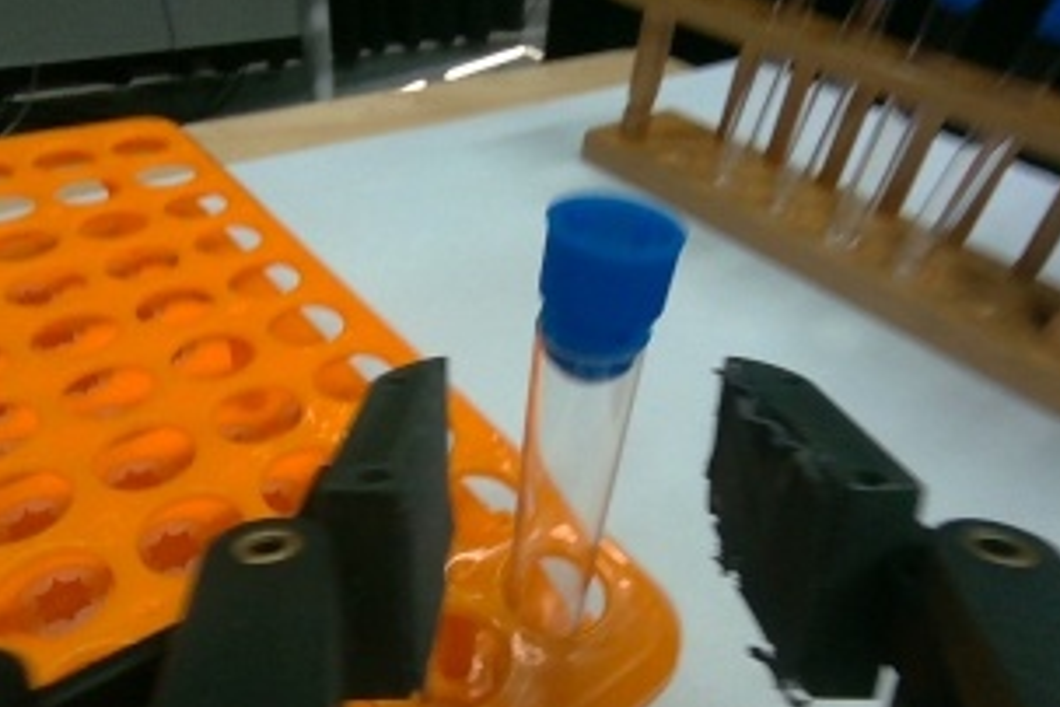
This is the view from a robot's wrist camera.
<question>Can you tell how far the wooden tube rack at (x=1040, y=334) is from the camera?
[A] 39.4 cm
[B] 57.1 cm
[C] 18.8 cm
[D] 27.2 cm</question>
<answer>D</answer>
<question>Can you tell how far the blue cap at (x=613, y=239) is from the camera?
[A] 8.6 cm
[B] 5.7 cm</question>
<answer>A</answer>
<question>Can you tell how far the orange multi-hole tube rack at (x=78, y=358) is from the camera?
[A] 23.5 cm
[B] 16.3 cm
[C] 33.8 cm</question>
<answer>B</answer>
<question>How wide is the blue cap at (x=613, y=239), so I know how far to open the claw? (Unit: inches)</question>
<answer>0.6 in</answer>
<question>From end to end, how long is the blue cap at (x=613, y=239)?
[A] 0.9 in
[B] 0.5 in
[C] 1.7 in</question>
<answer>A</answer>
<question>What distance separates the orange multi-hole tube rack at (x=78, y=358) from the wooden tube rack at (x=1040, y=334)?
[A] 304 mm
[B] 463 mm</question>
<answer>A</answer>
